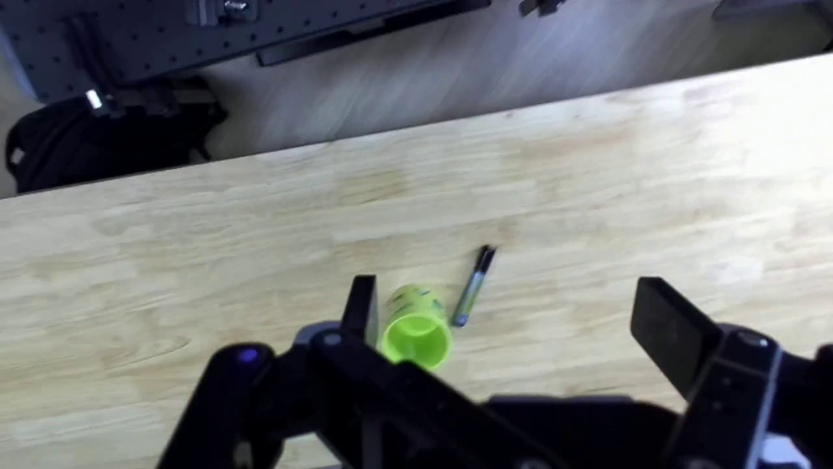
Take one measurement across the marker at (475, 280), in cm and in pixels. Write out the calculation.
True span ≈ 12.8 cm
Edges: (456, 327), (490, 245)
Apparent span = √((490 - 456)² + (327 - 245)²) = 89 px
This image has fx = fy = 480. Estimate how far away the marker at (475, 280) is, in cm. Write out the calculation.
Distance from the camera = focal length · true span / apparent span = 480 · 12.8 / 89 = 69.0 cm
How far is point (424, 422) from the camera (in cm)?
8.1
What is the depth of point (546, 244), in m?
0.659
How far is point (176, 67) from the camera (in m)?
0.509
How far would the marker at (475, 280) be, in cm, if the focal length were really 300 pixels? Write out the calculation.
Distance from the camera = focal length · true span / apparent span = 300 · 12.8 / 89 = 43.1 cm
